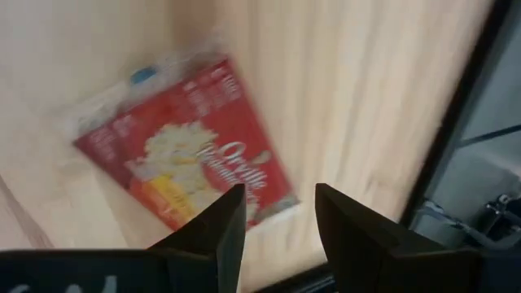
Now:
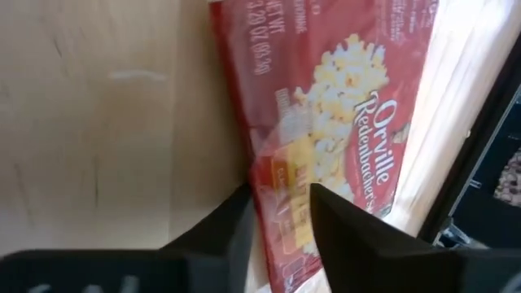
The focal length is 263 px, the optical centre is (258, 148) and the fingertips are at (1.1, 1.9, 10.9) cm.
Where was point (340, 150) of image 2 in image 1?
[199, 176]
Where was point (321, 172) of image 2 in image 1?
[189, 189]
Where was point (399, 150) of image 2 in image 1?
[267, 166]
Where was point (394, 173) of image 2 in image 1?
[275, 180]
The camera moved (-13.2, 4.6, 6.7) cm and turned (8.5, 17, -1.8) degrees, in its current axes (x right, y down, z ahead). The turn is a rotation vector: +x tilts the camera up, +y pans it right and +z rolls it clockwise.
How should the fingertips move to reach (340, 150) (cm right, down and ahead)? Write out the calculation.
In image 1: (199, 176)
Lens distortion: small
With the camera's turn undone = (199, 176) rotated by (-8.5, -17, 1.8) degrees = (103, 219)
Disparity in x = 103 - 340 = -237 px
Pixels from centre = 103 - 258 = -155 px
Depth = (focal length * move right - pixels from centre * move ahead) / disparity = (263 * (-13.2) - (-155) * 6.7) / (-237) = (-3471.6 - (-1038.5)) / (-237) = -2433.1 / (-237) = 10.3 cm
Right of the camera = (x - centre x) * depth / focal length = (340 - 258) * 10.3 / 263 = 3.2 cm
Down from the camera = (y - centre y) * depth / focal length = (150 - 148) * 10.3 / 263 = 0.1 cm
Offset = (right, down, depth) - fingertips = (3.2, 0.1, 10.3) - (1.1, 1.9, 10.9) = (2.1, -1.8, -0.6) cm
Is that point where the fingertips would close? no
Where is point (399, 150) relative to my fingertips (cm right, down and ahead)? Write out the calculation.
In image 1: (267, 166)
Lens distortion: small
With the camera's turn undone = (267, 166) rotated by (-8.5, -17, 1.8) degrees = (185, 207)
Disparity in x = 185 - 399 = -214 px
Pixels from centre = 185 - 258 = -73 px
Depth = (focal length * move right - pixels from centre * move ahead) / disparity = (263 * (-13.2) - (-73) * 6.7) / (-214) = (-3471.6 - (-489.1)) / (-214) = -2982.5 / (-214) = 13.9 cm
Right of the camera = (x - centre x) * depth / focal length = (399 - 258) * 13.9 / 263 = 7.5 cm
Down from the camera = (y - centre y) * depth / focal length = (150 - 148) * 13.9 / 263 = 0.1 cm
Offset = (right, down, depth) - fingertips = (7.5, 0.1, 13.9) - (1.1, 1.9, 10.9) = (6.4, -1.8, 3.0) cm
Is that point where the fingertips would close? no
